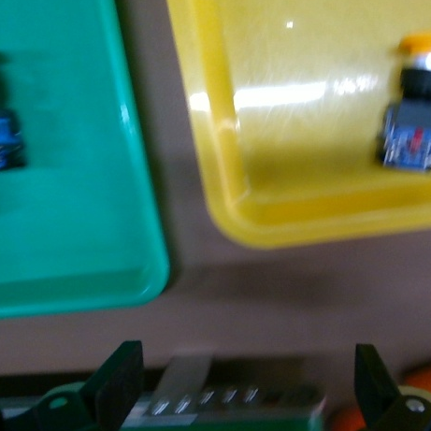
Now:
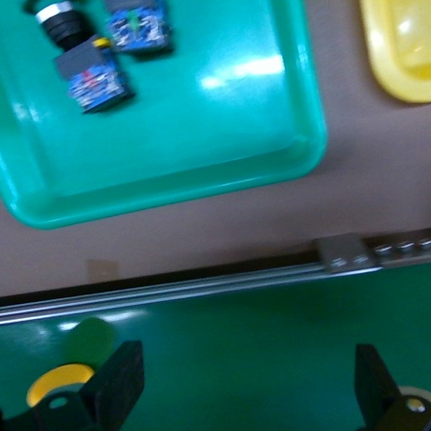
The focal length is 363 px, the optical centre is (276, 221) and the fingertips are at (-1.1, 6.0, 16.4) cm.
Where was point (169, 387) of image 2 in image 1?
out of view
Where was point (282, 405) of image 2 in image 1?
out of view
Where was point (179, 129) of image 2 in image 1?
[32, 238]
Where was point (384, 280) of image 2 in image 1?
out of view
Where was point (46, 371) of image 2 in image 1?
out of view
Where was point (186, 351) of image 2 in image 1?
out of view
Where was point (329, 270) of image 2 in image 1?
[149, 414]
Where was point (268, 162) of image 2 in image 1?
[115, 282]
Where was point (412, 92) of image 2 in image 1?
[247, 236]
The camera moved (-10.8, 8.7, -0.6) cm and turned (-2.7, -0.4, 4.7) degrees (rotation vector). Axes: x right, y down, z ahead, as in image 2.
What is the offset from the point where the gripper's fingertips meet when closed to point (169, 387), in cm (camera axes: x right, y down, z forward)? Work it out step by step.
Match in image 1: out of view, so can't triangulate
Depth by eye ~ 26.7 cm
Right of the camera ~ -7.9 cm
Down from the camera ~ 12.4 cm
Offset = (right, down, depth) - fingertips = (-7.9, 12.4, 26.7) - (-1.1, 6.0, 16.4) = (-6.8, 6.4, 10.3) cm
If I closed now, would that point be between the fingertips? no
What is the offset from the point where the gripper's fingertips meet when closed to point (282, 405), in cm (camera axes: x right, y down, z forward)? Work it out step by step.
Match in image 1: out of view, so can't triangulate
Depth by eye ~ 26.9 cm
Right of the camera ~ 0.5 cm
Down from the camera ~ 13.8 cm
Offset = (right, down, depth) - fingertips = (0.5, 13.8, 26.9) - (-1.1, 6.0, 16.4) = (1.6, 7.8, 10.5) cm
If I closed now, would that point be between the fingertips? no
